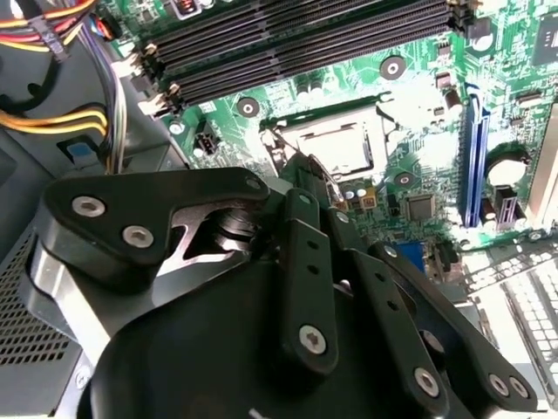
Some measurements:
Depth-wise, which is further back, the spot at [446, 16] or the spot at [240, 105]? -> The spot at [240, 105].
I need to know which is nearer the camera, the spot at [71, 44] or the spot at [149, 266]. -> The spot at [149, 266].
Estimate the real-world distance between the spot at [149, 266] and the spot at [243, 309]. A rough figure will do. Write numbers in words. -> Twenty-two millimetres.
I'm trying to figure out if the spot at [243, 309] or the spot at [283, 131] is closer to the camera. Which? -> The spot at [243, 309].
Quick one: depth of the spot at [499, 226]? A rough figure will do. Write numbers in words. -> Two hundred forty-three millimetres.
